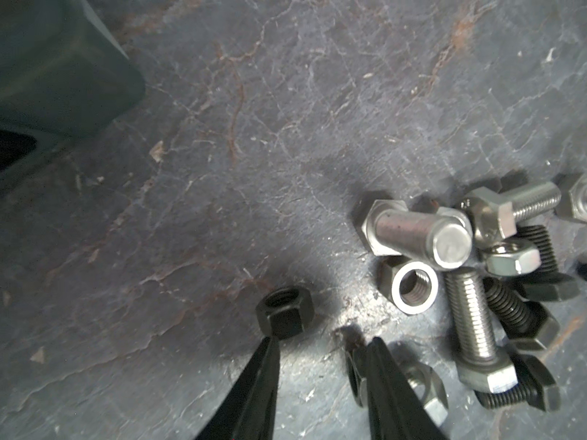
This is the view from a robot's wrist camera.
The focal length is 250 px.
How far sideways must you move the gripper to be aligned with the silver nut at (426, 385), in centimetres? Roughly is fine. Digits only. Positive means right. 5
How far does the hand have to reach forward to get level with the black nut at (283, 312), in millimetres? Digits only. 9
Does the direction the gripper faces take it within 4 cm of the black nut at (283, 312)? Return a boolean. True
